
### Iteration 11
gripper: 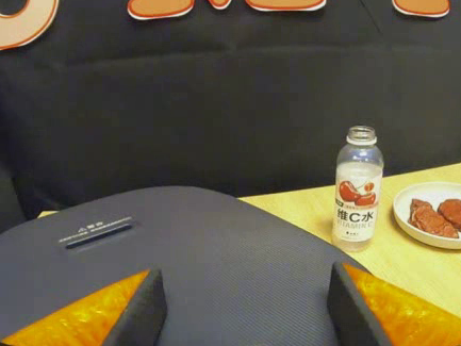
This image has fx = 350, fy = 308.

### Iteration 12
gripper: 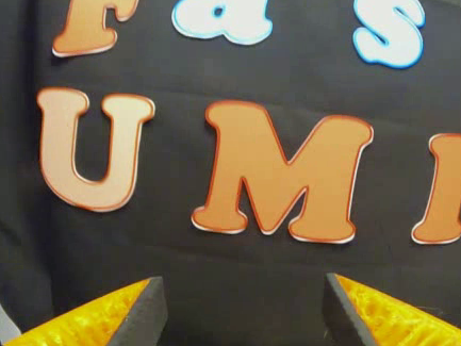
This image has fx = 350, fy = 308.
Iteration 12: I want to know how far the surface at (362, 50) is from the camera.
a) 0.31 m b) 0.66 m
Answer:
b
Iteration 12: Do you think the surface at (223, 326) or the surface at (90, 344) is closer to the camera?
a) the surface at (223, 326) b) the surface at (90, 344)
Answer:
b
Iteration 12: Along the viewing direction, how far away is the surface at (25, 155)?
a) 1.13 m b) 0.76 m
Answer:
b
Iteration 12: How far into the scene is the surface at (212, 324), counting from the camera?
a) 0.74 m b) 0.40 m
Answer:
a
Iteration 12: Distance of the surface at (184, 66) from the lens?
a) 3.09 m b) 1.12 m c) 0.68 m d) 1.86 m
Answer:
c
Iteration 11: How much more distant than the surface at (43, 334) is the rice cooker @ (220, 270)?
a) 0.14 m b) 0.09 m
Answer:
b
